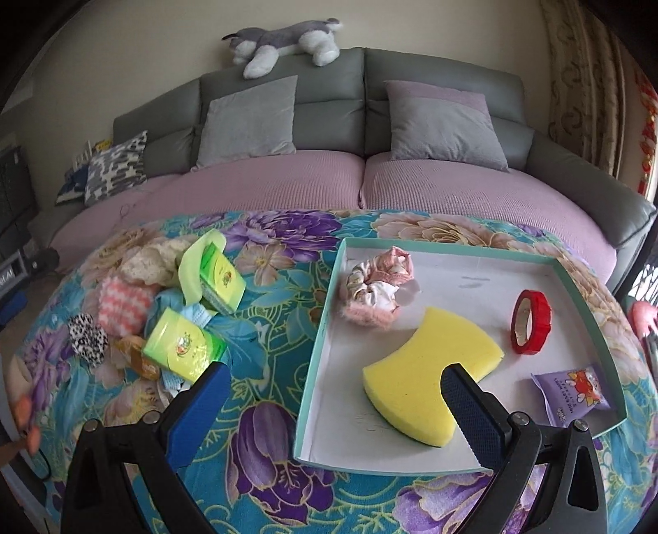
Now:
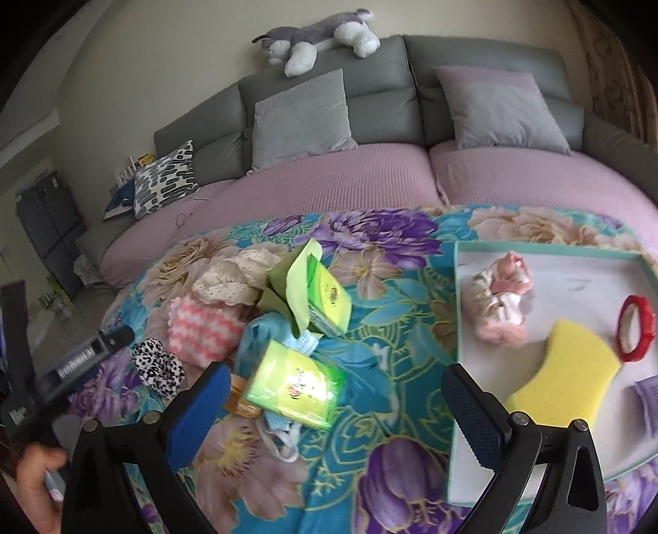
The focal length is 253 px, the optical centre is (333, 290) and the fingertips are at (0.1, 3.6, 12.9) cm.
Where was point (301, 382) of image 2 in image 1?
[186, 343]
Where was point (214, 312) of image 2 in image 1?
[136, 291]
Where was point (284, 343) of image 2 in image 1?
[180, 313]
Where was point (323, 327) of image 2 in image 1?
[217, 305]
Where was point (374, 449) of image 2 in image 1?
[245, 410]
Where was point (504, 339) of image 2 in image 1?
[369, 322]
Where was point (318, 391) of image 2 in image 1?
[201, 353]
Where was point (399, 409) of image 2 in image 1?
[270, 377]
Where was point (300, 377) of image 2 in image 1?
[186, 339]
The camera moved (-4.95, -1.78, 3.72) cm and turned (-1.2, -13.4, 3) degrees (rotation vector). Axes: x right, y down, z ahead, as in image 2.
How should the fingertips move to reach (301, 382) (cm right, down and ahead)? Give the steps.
Same point in image 1: (186, 343)
Lens distortion: too large to triangulate
Depth ≈ 15.9 cm
Right of the camera ≈ -2.1 cm
Down from the camera ≈ 6.1 cm
From the fingertips = (right, down, depth) − fingertips = (-2.1, 6.1, 15.9) − (0.1, 3.6, 12.9) = (-2.2, 2.5, 3.0) cm
Between the fingers? no
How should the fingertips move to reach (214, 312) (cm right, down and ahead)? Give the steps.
Same point in image 1: (136, 291)
Lens distortion: noticeable, but triangulation still works here
Without the rotation = (136, 291) rotated by (1.2, 13.4, -3) degrees = (218, 293)
Disparity in y = 293 − 312 = -19 px
Pixels from centre = 293 − 290 = 3 px
Depth = (focal length × move down − pixels from centre × move ahead) / disparity = (253 × (-1.78) − 3 × 3.72) / (-19) = (-450.34 − 11.16) / (-19) = -461.5 / (-19) = 24.3 cm
Right of the camera ≈ -12.4 cm
Down from the camera ≈ 2.4 cm
From the fingertips = (right, down, depth) − fingertips = (-12.4, 2.4, 24.3) − (0.1, 3.6, 12.9) = (-12.5, -1.2, 11.4) cm
Between the fingers? no
